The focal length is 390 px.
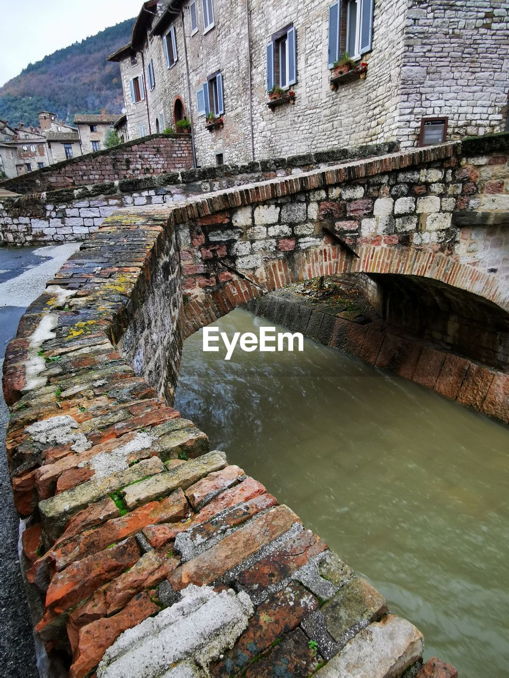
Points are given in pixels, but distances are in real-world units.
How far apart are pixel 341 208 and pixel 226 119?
451 inches

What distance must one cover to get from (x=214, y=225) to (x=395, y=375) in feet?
13.8

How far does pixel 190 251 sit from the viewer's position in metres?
3.75

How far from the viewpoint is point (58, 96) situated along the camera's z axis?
6612cm

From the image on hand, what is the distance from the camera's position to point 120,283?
2457 millimetres

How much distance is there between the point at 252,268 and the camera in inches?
153

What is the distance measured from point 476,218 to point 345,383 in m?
3.18

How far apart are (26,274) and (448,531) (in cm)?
580

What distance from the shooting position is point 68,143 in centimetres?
3841

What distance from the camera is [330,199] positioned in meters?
3.88

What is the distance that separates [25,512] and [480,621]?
3.39 metres

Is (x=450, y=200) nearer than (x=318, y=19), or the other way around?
(x=450, y=200)

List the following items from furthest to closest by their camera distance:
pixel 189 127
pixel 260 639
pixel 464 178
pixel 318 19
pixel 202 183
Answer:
pixel 189 127 → pixel 318 19 → pixel 202 183 → pixel 464 178 → pixel 260 639

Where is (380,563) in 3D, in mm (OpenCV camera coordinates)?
(1109, 1975, 3393)

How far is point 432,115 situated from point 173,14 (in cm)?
1330

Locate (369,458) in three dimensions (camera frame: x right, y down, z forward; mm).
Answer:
(1386, 1444, 4648)

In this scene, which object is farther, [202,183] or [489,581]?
[202,183]

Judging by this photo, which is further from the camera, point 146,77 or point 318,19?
point 146,77

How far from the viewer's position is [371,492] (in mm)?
4160

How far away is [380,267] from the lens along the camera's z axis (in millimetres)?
4281

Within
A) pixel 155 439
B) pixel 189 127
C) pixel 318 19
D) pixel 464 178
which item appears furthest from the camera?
pixel 189 127

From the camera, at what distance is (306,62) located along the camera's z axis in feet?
30.6

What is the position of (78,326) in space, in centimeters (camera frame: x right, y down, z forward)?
(-97, -7, 213)
